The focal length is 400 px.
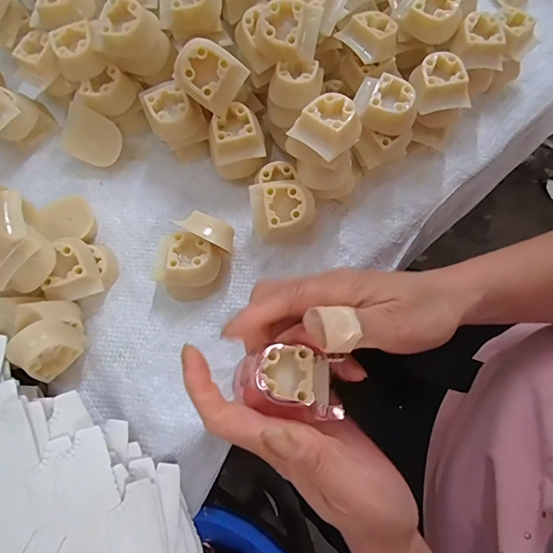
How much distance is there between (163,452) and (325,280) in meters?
0.162

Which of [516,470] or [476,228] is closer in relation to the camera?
[516,470]

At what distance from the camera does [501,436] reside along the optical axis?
10.20 inches

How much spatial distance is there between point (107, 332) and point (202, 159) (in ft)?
0.520

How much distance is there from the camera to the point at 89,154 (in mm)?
328

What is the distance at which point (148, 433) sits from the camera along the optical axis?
0.895ft

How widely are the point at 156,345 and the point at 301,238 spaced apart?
137 millimetres

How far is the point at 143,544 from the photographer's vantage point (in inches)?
9.68

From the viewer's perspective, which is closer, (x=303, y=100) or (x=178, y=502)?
(x=178, y=502)

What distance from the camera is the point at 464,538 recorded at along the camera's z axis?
267mm

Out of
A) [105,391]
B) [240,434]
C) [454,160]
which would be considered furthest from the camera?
[454,160]

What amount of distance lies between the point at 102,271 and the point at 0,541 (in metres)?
0.172

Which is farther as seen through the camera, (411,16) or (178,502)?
(411,16)

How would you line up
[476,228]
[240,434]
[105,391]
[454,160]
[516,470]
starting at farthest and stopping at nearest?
1. [476,228]
2. [454,160]
3. [105,391]
4. [516,470]
5. [240,434]

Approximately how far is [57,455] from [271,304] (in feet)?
0.538

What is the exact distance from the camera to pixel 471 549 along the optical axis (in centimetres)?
26.1

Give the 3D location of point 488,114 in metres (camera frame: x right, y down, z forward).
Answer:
(0.186, -0.142, 0.354)

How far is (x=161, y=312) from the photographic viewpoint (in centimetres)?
30.4

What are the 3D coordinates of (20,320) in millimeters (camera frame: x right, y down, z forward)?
(-166, 28, 261)

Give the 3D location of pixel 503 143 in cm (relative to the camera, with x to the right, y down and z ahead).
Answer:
(19.6, -11.4, 34.8)

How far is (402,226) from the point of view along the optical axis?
0.330 meters

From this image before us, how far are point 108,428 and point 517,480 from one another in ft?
0.841

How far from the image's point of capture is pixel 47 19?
12.39 inches
